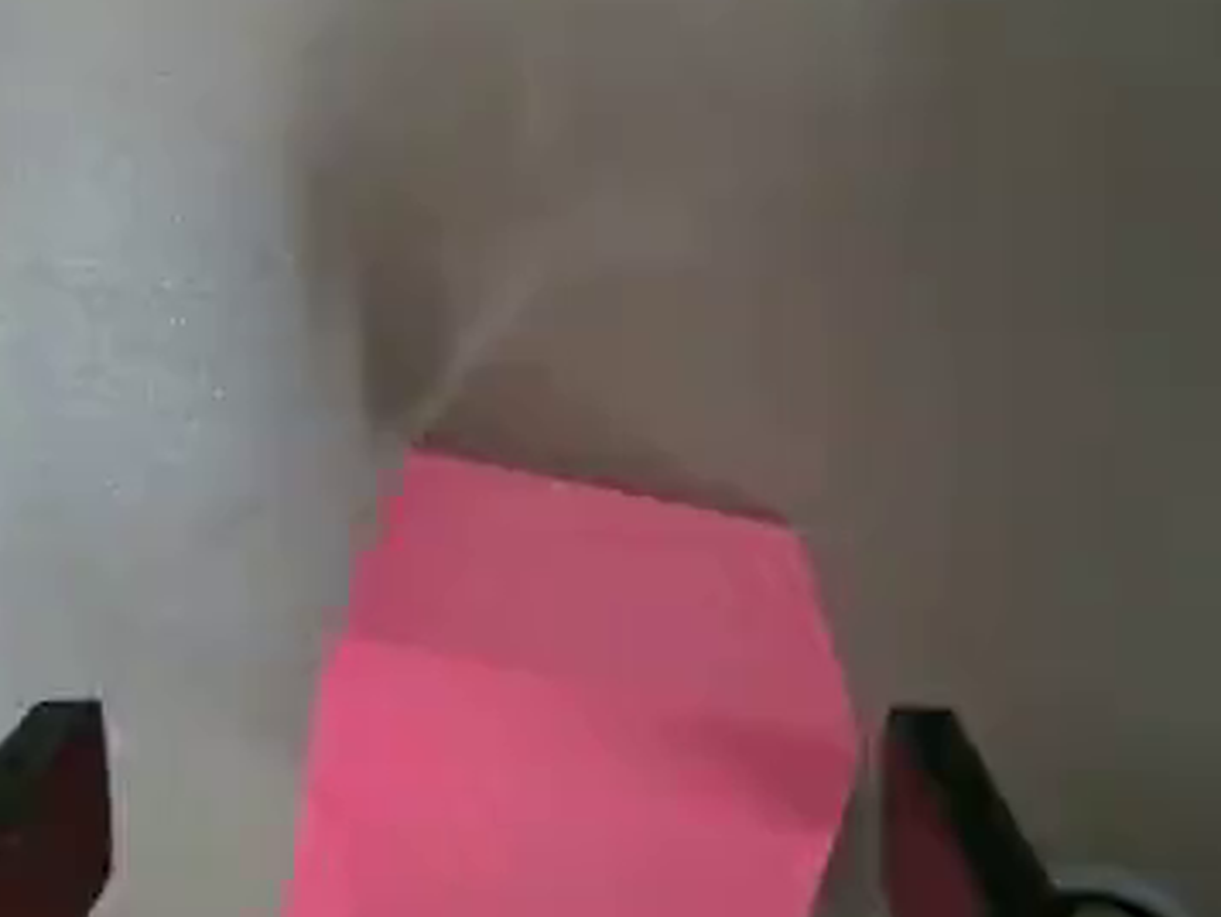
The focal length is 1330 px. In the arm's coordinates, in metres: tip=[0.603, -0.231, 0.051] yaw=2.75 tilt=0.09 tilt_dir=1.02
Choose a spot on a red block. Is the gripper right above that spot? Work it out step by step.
Red block: at (572, 775)
Spot straight below the gripper: (503, 726)
Error right in the picture ≈ 0.010 m
Error up in the picture ≈ 0.003 m
Picture right, in the arm's axes = (cos(yaw), sin(yaw)) = (cos(2.75), sin(2.75)) = (-0.924, 0.382)
Picture up, in the arm's axes = (-sin(yaw), cos(yaw)) = (-0.382, -0.924)
Move = error right × picture right + error up × picture up = 0.010 × (-0.924, 0.382) + 0.003 × (-0.382, -0.924) = (-0.010, 0.001) m
Goal = tip + move = (0.603, -0.231) + (-0.010, 0.001) = (0.593, -0.230) m
Length of the move = √((-0.010)² + 0.001²) = 0.010 m
Lined up (within 0.02 m)? 0.010 < 0.02, so yes
